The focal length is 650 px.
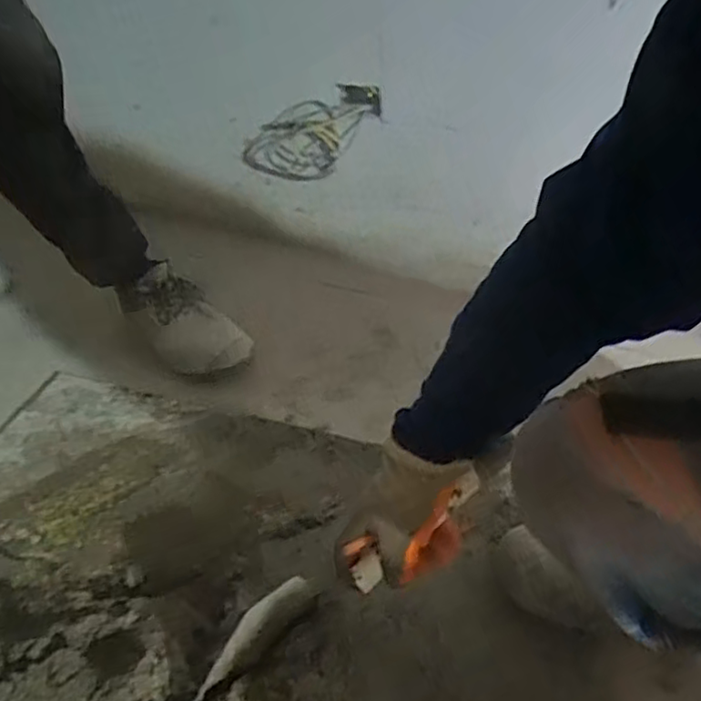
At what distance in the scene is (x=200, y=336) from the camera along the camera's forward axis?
97.3cm

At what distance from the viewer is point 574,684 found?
1.990 feet

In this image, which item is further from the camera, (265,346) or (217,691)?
(265,346)

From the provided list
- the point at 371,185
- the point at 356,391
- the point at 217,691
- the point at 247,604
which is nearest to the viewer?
the point at 217,691

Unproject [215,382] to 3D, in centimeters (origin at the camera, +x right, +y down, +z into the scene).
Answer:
(-19.6, 4.7, 93.9)

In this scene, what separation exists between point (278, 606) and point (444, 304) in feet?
1.958

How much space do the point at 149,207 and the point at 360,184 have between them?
0.433m

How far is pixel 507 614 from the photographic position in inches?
26.28

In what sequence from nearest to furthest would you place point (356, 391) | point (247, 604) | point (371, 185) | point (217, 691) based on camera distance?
point (217, 691), point (247, 604), point (356, 391), point (371, 185)

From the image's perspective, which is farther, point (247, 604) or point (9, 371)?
point (9, 371)

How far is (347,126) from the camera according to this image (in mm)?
1036

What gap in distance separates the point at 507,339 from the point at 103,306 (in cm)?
69.6

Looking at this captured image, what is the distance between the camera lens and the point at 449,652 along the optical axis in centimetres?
63.9

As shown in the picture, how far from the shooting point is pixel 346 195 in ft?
3.652

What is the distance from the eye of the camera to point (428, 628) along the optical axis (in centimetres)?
66.1

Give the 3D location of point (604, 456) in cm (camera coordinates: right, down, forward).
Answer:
(13.7, 5.7, 35.0)

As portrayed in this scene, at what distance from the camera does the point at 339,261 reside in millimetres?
1172

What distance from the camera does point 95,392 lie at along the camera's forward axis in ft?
3.147

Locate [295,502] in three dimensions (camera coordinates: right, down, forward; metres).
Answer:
(-0.066, 0.182, 0.779)

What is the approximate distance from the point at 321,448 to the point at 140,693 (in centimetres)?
36.7

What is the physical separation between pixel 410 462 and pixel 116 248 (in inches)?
28.02

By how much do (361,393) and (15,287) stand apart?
65.8 centimetres
